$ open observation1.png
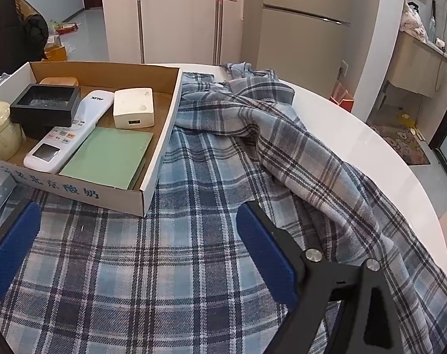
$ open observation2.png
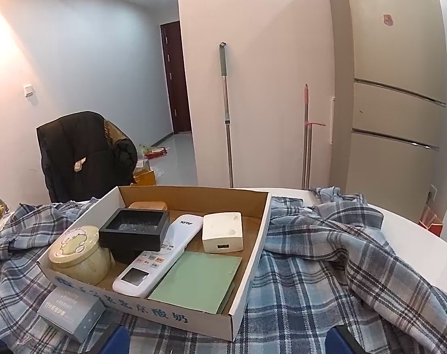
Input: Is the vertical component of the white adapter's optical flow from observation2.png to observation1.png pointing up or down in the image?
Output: up
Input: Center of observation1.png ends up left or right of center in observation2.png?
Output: right
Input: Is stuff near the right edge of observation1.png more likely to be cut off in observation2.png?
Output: yes
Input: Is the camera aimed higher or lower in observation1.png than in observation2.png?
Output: lower
